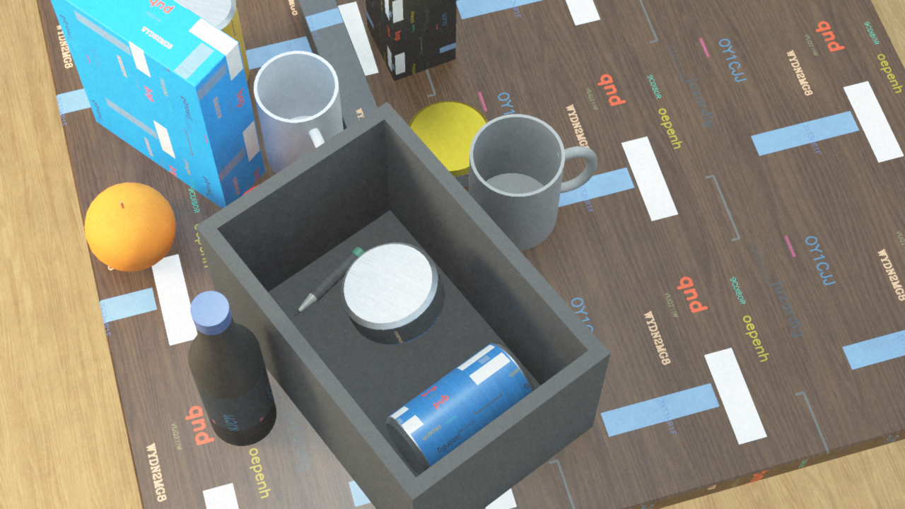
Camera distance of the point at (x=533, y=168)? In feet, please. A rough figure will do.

5 ft

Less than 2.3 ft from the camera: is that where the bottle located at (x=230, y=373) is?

No

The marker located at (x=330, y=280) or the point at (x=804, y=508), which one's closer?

The marker located at (x=330, y=280)

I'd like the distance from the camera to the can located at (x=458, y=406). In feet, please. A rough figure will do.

4 ft

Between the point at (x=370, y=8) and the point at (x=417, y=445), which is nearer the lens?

The point at (x=417, y=445)

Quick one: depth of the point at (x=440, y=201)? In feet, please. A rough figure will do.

4 ft

